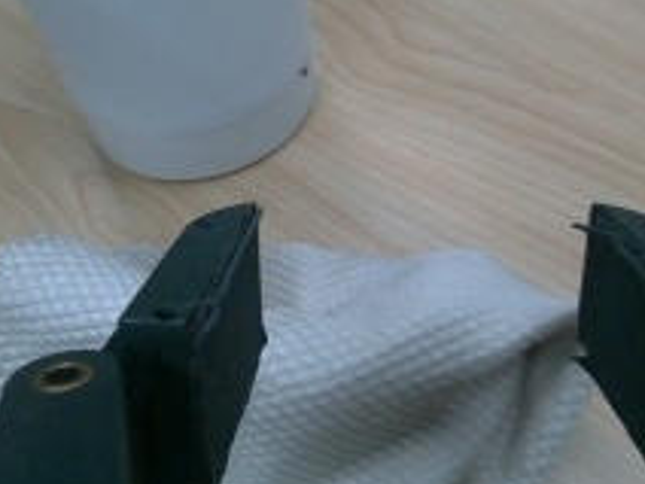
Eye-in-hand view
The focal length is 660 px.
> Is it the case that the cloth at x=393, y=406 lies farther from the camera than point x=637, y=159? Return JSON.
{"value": false}
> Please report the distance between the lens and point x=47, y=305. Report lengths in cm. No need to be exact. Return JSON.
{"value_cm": 14}
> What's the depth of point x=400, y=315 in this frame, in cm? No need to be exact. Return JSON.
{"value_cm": 13}
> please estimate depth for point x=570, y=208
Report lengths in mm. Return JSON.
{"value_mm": 202}
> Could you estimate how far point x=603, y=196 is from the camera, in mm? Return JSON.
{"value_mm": 203}
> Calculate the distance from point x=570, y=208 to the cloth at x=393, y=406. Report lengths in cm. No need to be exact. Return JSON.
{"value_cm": 11}
